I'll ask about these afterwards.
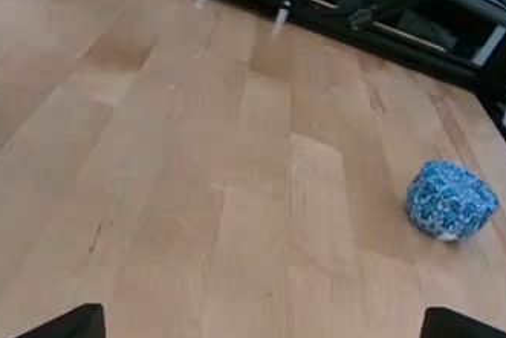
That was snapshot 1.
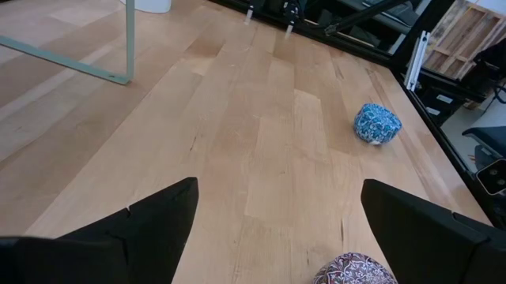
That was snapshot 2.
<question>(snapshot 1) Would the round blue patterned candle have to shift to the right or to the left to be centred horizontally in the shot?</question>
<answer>left</answer>
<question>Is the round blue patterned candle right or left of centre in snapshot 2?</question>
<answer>right</answer>
